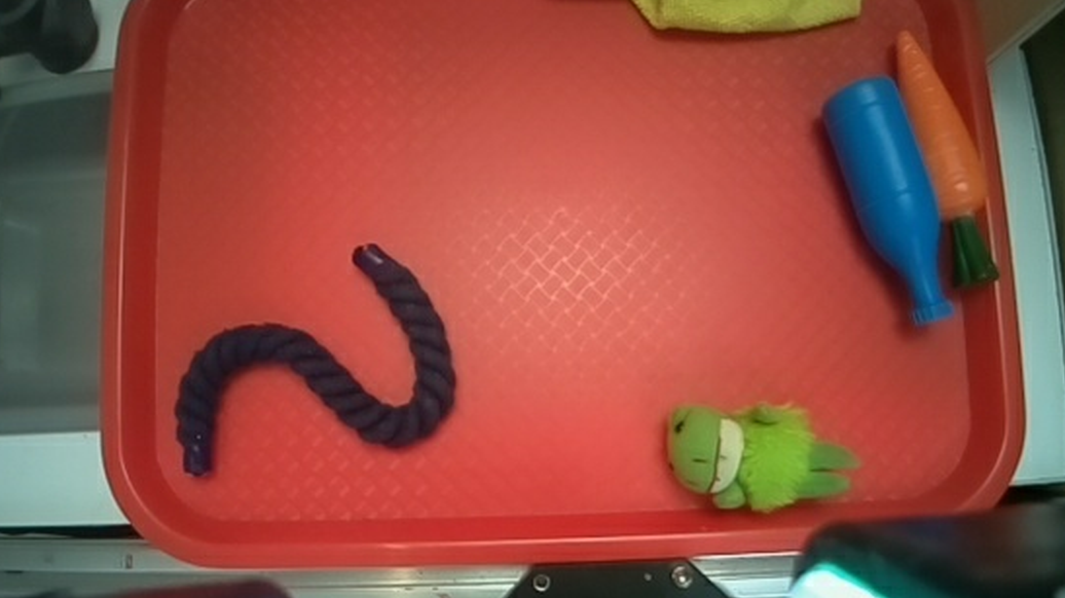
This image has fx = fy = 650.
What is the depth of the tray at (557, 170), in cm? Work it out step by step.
True span ≈ 40.3 cm
Edge pixels: (105, 245), (1006, 232)
Span in the image = sqrt((1006 - 105)^2 + (245 - 232)^2) = 901 px
Depth = focal length * true span / span in the image = 650 * 40.3 / 901 = 29.1 cm
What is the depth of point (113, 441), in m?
0.27
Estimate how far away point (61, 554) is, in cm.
28.0
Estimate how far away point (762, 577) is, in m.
0.28
